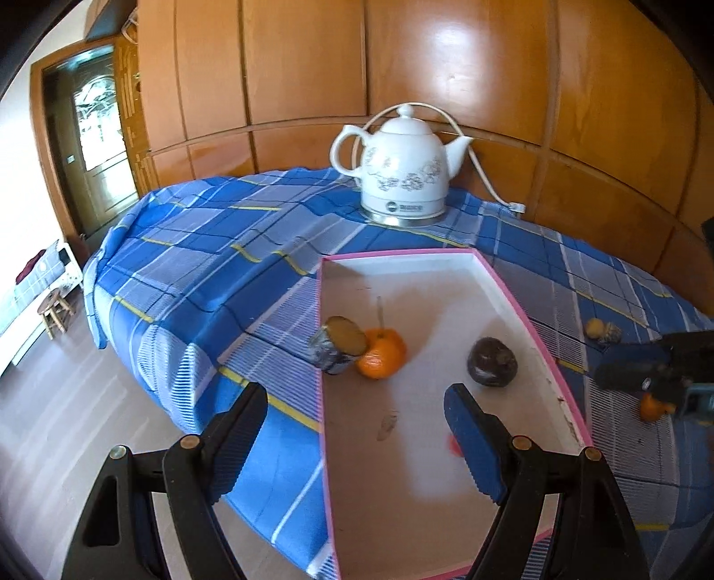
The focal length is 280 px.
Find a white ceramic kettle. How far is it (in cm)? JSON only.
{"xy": [405, 171], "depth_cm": 36.3}
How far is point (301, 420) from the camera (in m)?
0.190
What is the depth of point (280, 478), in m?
0.167
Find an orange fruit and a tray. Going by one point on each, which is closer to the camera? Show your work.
Orange fruit: pixel (385, 355), depth ≈ 19.9 cm
Tray: pixel (407, 512), depth ≈ 13.9 cm
Comparison: 13.9 < 19.9
Answer: tray
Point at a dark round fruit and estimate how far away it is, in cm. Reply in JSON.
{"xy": [491, 365], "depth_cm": 19.3}
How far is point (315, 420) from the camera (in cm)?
19.0
